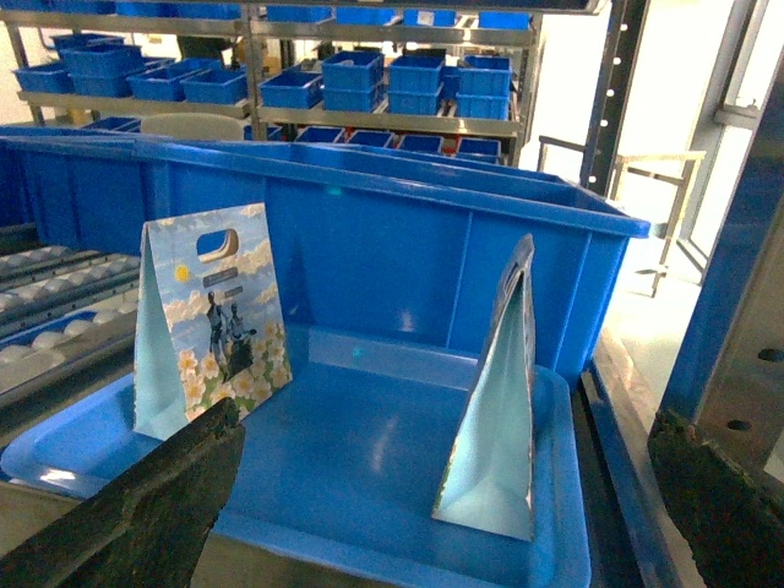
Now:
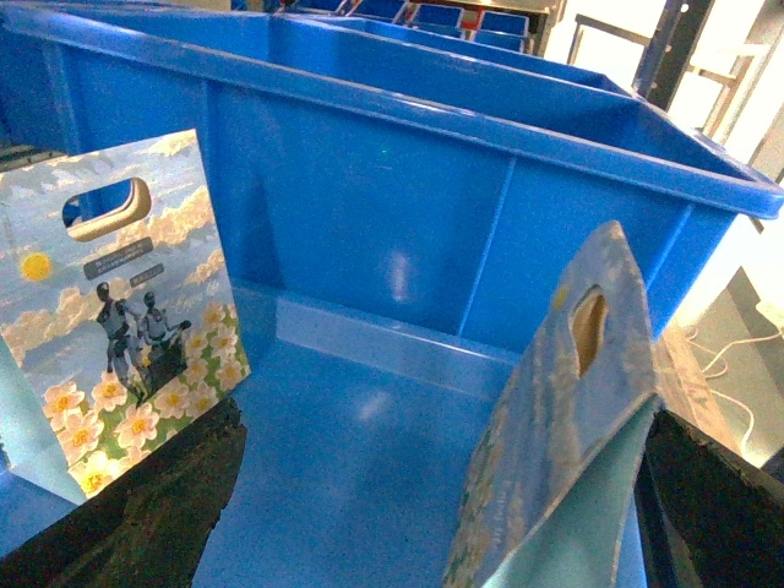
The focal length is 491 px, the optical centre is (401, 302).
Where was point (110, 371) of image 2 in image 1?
[211, 351]
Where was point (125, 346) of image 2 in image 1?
[219, 336]
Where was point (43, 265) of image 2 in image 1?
[185, 273]
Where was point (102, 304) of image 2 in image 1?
[210, 305]
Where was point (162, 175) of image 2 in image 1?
[245, 229]
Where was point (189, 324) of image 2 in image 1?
[255, 331]
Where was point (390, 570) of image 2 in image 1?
[403, 489]
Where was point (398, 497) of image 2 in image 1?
[407, 450]
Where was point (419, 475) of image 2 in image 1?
[422, 438]
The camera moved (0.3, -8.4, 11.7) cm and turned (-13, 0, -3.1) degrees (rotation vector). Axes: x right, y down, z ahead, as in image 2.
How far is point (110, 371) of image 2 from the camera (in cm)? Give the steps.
Same point in image 1: (211, 351)
Lens distortion: small
Without the rotation = (211, 351) rotated by (13, 0, 3.1) degrees = (211, 229)
Shift in y = 229 - 371 = -142 px
Pixels from centre = 229 - 302 = -73 px
Depth = (focal length * move down - pixels from centre * move ahead) / shift = (491 * (-8.4) - (-73) * 11.7) / (-142) = (-4124.4 - (-854.1)) / (-142) = -3270.3 / (-142) = 23.0 cm
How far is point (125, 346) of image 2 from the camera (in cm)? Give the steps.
Same point in image 1: (219, 336)
Lens distortion: small
Without the rotation = (219, 336) rotated by (13, 0, 3.1) degrees = (218, 214)
Shift in y = 214 - 346 = -132 px
Pixels from centre = 214 - 302 = -88 px
Depth = (focal length * move down - pixels from centre * move ahead) / shift = (491 * (-8.4) - (-88) * 11.7) / (-132) = (-4124.4 - (-1029.6)) / (-132) = -3094.8 / (-132) = 23.4 cm
